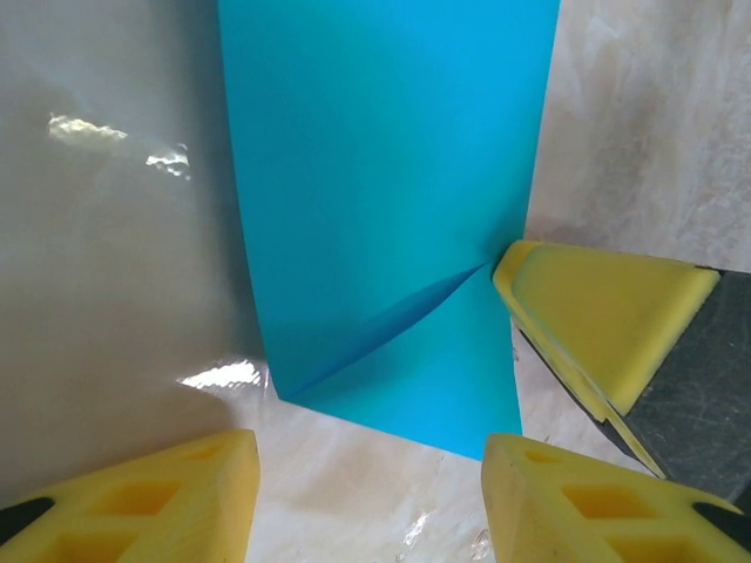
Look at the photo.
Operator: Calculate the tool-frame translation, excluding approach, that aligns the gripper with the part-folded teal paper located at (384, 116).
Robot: 2 millimetres right / 62 millimetres up
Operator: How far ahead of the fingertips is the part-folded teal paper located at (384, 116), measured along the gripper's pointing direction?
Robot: 30 millimetres
